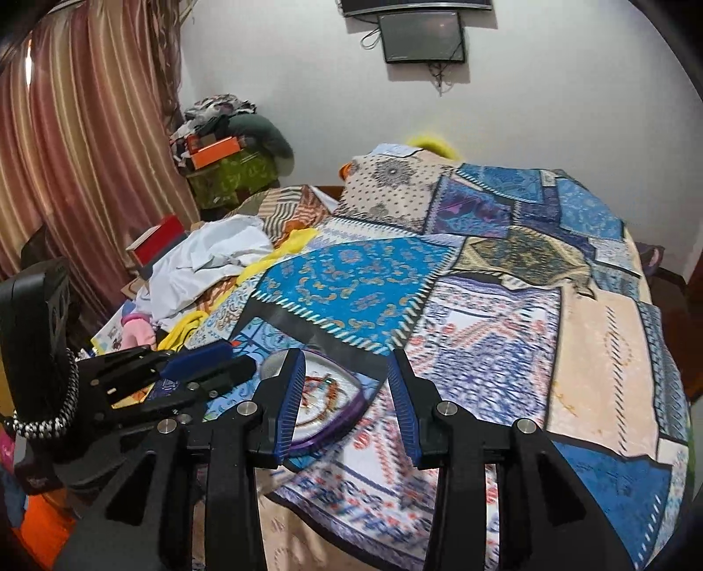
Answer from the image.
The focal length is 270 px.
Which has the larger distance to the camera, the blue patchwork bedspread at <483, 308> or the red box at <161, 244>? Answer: red box
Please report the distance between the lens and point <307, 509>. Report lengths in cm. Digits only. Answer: 13.6
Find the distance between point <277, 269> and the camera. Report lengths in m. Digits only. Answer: 0.395
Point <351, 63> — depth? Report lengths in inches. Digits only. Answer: 42.5
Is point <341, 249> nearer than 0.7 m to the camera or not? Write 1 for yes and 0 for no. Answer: 1
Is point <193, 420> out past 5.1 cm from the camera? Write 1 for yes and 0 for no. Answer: 1
